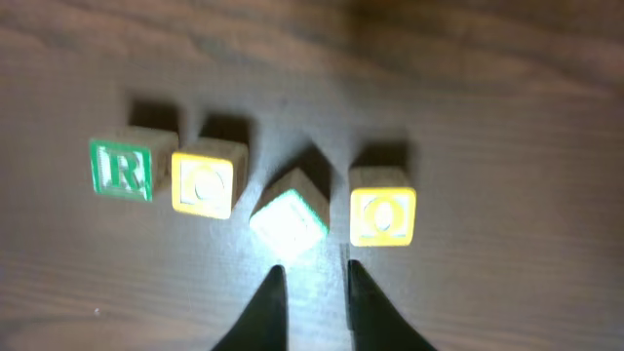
please estimate depth for point (83, 38)
Give it in centimeters. Digits only.
16.0

How distant is point (83, 38) from point (104, 138) in centimeters? Digits only.
5.7

From the camera, how far is point (301, 274) in centimeters? Digits only.
20.1

Guess how far point (250, 146) is from the lens. Give it in centimeters. Digits only.
17.4

